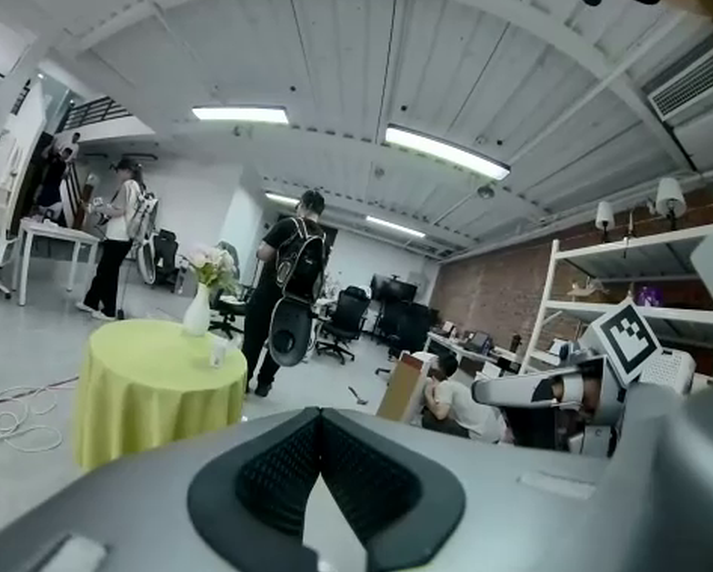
Prompt: Locate any table with one point.
Response: (156, 390)

